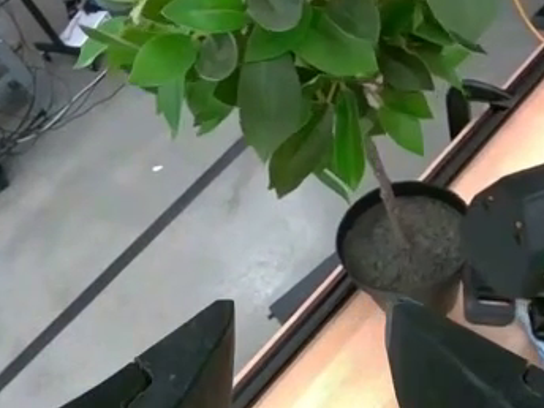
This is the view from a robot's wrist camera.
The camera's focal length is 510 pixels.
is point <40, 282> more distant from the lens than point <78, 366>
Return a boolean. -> true
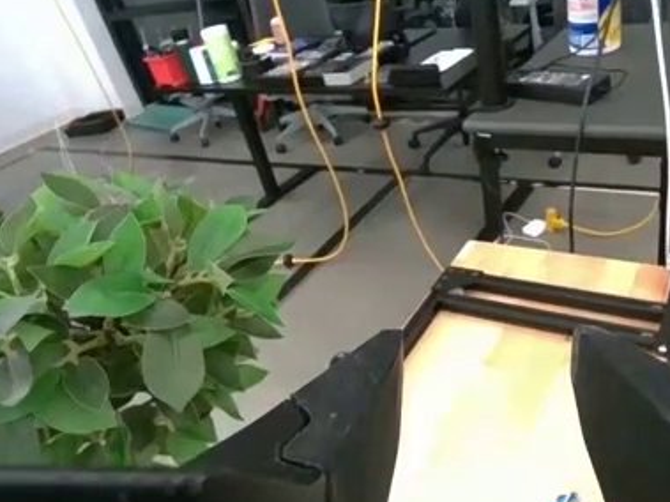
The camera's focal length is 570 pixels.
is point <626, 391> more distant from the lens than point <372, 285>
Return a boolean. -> false
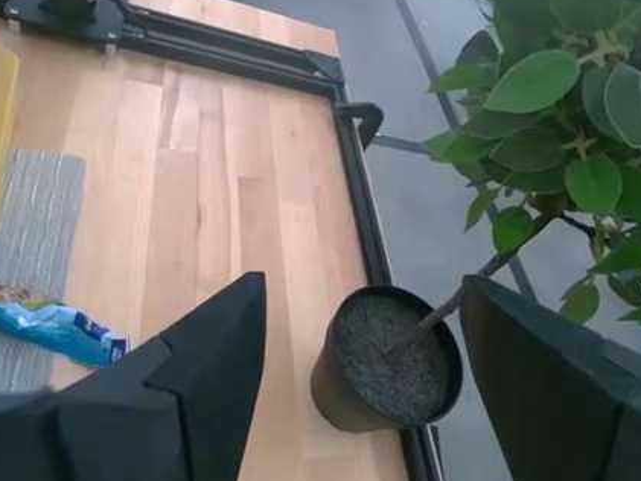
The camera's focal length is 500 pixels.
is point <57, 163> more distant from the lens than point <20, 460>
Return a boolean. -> true
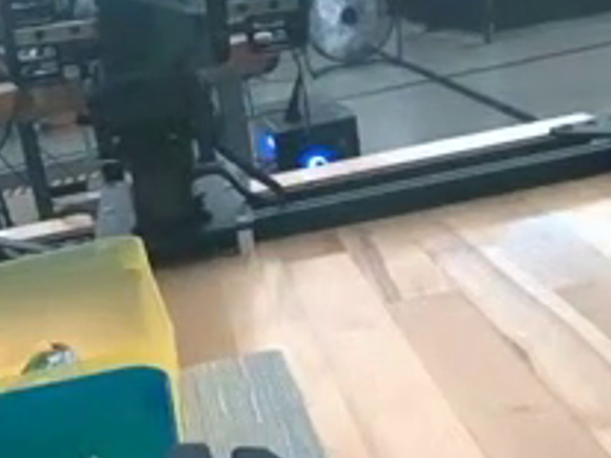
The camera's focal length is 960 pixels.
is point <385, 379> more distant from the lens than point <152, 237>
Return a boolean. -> false
